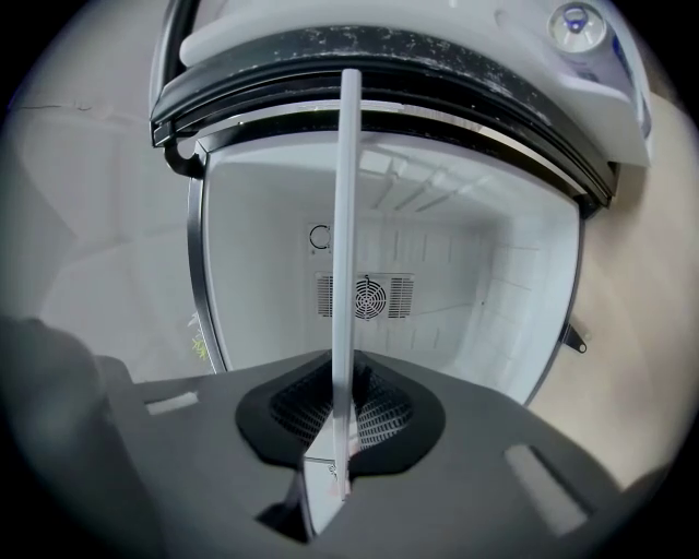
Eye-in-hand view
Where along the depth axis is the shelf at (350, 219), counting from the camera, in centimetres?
7.7 centimetres

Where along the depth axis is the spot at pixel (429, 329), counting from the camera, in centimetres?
35.6 centimetres

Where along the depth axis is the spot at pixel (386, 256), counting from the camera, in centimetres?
32.4 centimetres

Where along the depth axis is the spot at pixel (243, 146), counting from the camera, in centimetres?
9.6 centimetres

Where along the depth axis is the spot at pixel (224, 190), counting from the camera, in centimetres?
11.5 centimetres

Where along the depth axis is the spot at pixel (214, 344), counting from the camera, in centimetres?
12.8 centimetres

